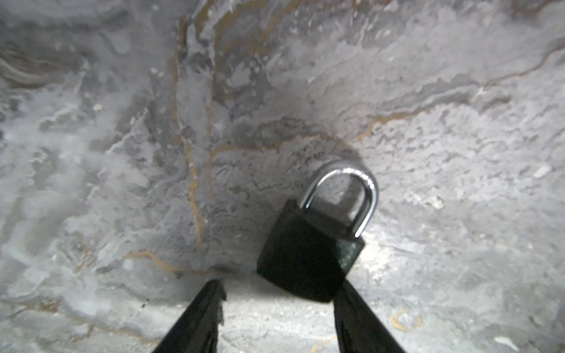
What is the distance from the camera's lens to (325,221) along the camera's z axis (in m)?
0.085

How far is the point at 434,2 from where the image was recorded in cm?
7.0

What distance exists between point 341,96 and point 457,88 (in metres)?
0.040

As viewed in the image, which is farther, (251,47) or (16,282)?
(16,282)

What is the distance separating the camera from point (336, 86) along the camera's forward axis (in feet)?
0.249

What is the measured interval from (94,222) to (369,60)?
11.9 centimetres

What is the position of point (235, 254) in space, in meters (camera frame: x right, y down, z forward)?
(-0.020, 0.030, 0.093)

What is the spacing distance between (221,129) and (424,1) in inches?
3.03

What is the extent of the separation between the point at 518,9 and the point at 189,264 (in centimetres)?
14.5

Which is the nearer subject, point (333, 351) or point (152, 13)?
point (152, 13)

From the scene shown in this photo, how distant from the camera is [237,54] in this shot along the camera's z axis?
2.86 inches

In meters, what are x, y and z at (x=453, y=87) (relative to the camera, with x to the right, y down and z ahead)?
(0.059, -0.029, 0.077)

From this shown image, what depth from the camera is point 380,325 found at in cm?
7.1

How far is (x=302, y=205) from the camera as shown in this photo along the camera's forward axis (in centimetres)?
8.4

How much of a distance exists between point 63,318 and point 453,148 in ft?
0.581

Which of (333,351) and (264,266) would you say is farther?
(333,351)

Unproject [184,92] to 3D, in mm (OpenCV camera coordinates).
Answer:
(-34, -27, 76)

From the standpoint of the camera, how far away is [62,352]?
0.106 metres

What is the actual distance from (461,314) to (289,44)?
0.130 meters

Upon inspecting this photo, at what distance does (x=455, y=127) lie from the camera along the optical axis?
3.17 inches

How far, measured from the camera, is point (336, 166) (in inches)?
3.22
